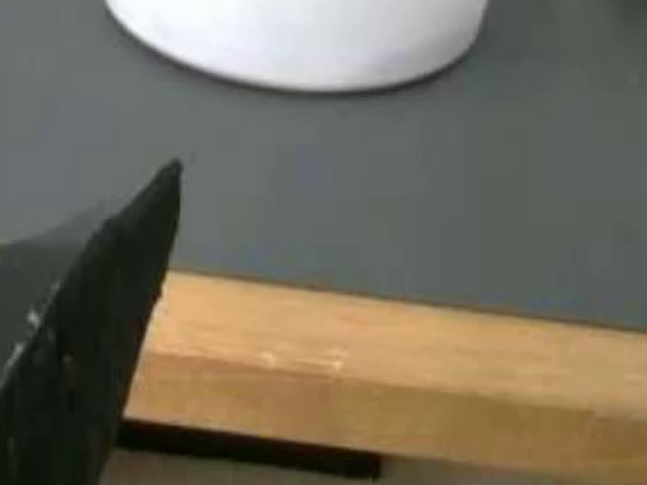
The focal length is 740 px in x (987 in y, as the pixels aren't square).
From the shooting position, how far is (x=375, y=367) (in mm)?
220

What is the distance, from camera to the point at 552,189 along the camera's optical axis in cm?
28.6

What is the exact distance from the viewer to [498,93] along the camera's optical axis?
337mm

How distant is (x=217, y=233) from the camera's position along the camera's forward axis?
0.254 meters

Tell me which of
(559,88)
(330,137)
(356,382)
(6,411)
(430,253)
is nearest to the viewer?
(6,411)

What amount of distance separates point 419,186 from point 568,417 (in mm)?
93

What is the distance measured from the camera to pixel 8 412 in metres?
0.086

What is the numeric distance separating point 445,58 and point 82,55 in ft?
0.529

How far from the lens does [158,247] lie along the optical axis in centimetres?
12.6

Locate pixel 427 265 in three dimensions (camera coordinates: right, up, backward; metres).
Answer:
(0.036, -0.006, -0.250)

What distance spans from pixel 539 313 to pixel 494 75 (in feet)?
0.448

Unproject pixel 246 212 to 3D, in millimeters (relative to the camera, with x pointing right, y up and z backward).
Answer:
(-26, 8, -263)

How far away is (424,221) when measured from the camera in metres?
0.267

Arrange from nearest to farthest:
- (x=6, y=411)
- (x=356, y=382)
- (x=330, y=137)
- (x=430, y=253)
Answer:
(x=6, y=411)
(x=356, y=382)
(x=430, y=253)
(x=330, y=137)

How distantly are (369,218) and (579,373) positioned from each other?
85 mm

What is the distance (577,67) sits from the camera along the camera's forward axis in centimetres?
36.1

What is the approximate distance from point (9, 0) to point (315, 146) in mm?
168

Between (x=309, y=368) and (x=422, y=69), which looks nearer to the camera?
(x=309, y=368)

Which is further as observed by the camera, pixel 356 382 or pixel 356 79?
pixel 356 79

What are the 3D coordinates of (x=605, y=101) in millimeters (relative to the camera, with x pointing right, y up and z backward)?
(135, 51, -340)

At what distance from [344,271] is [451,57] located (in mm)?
135

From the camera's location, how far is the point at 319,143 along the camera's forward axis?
29.7 centimetres

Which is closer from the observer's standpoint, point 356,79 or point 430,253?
point 430,253
